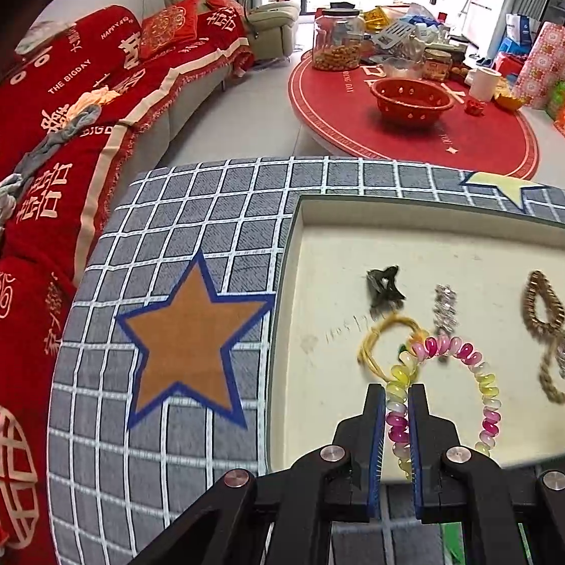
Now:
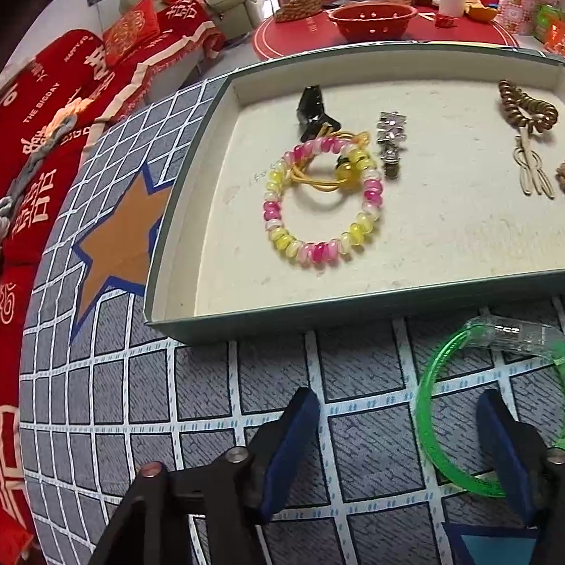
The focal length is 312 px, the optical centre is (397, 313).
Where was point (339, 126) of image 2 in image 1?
[404, 299]
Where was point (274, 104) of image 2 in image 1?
[337, 237]
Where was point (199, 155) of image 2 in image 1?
[282, 297]
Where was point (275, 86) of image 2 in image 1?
[339, 214]
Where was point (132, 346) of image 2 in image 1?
[215, 458]
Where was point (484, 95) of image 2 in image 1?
[515, 263]
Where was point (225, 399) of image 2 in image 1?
hidden
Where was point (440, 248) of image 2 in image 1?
[470, 423]
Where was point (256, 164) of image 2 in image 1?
[329, 315]
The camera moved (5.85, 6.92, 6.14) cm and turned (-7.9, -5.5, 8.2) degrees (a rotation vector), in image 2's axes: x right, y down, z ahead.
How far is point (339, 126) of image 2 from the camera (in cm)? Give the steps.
Match in image 1: (404, 299)
Lens distortion: too large to triangulate
Estimated depth: about 16.2 cm
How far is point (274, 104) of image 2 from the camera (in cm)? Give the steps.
Match in image 1: (337, 237)
Lens distortion: too large to triangulate
Estimated depth: about 18.9 cm
